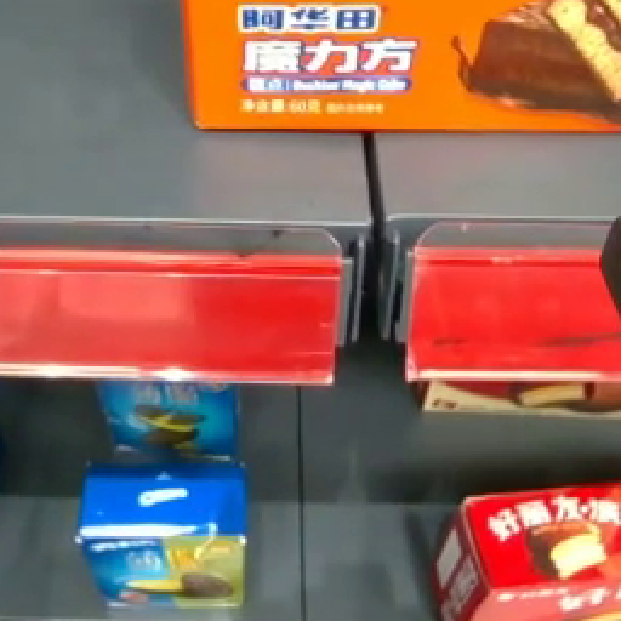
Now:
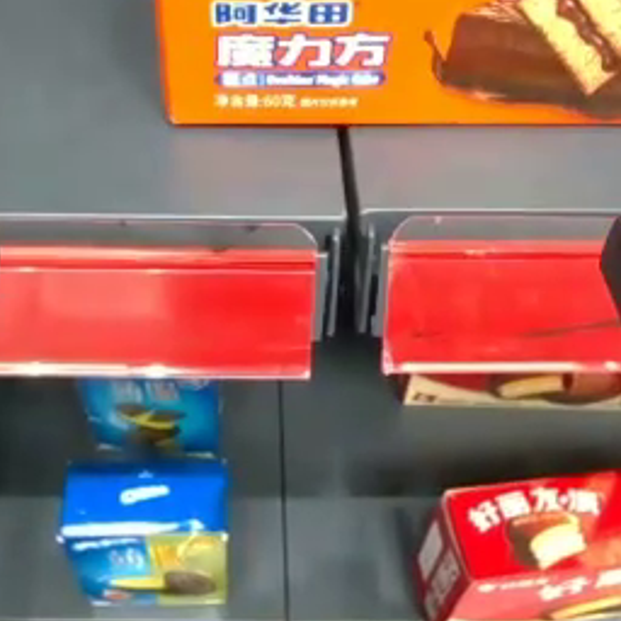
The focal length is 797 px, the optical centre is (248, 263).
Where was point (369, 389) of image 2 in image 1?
[395, 395]
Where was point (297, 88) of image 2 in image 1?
[323, 93]
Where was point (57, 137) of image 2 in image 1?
[83, 140]
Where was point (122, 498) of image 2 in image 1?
[140, 500]
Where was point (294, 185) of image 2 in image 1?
[319, 190]
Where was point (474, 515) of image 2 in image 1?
[493, 523]
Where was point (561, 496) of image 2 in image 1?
[582, 505]
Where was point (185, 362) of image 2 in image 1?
[205, 366]
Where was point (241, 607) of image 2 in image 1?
[256, 611]
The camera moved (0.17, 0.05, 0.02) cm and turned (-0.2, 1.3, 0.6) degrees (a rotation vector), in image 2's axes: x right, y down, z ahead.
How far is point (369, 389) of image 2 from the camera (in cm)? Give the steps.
Match in image 1: (395, 395)
Lens distortion: small
Without the rotation = (395, 395) rotated by (0.2, -1.3, -0.6) degrees = (378, 390)
Shift in x = 378 − 369 = 9 px, too small to triangulate
Depth by eye ≈ 64.6 cm
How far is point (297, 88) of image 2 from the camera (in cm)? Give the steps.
Match in image 1: (323, 93)
Lens distortion: small
Without the rotation = (323, 93) rotated by (0.2, -1.3, -0.6) degrees = (303, 90)
Shift in x = 303 − 297 = 6 px, too small to triangulate
Depth by eye ≈ 22.9 cm
